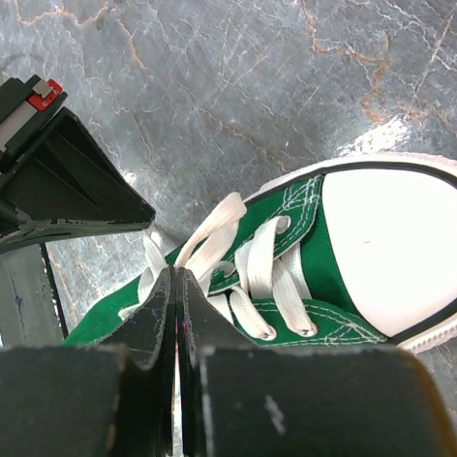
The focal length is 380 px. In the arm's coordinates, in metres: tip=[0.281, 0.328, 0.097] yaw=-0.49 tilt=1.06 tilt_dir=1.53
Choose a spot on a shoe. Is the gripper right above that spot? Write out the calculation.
Shoe: at (362, 249)
Going straight down, the gripper lands at: (224, 272)
Gap right in the image ≈ 0.059 m
Gap up in the image ≈ 0.011 m
Image right, in the arm's axes = (cos(yaw), sin(yaw)) = (cos(-0.49), sin(-0.49)) = (0.882, -0.471)
Image up, in the arm's axes = (-sin(yaw), cos(yaw)) = (0.471, 0.882)
Move = gap right × image right + gap up × image up = 0.059 × (0.882, -0.471) + 0.011 × (0.471, 0.882) = (0.057, -0.018) m
New position = tip + move = (0.281, 0.328) + (0.057, -0.018) = (0.338, 0.310) m
Length of the move = √(0.057² + (-0.018)²) = 0.060 m
Lined up (within 0.02 m)? 0.060 ≥ 0.02, so no
